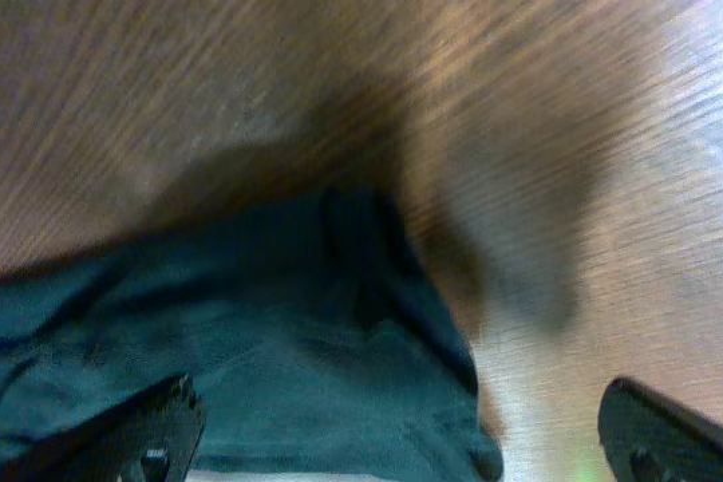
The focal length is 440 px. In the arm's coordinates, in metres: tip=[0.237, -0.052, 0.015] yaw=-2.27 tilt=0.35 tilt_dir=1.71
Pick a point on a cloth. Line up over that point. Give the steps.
Cloth: pixel (277, 301)
Going straight down, the gripper lands at: (424, 311)
Gap right in the image ≈ -0.040 m
Gap up in the image ≈ -0.004 m
Image right, in the arm's axes = (cos(yaw), sin(yaw)) = (cos(-2.27), sin(-2.27)) = (-0.644, -0.765)
Image up, in the arm's axes = (-sin(yaw), cos(yaw)) = (0.765, -0.644)
Move = gap right * image right + gap up * image up = -0.040 * (-0.644, -0.765) + (-0.004) * (0.765, -0.644) = (0.023, 0.033) m
Goal = tip + move = (0.237, -0.052) + (0.023, 0.033) = (0.260, -0.019) m
Length of the move = sqrt(0.023^2 + 0.033^2) = 0.040 m
Already lined up (within 0.02 m)? 0.040 >= 0.02, so no
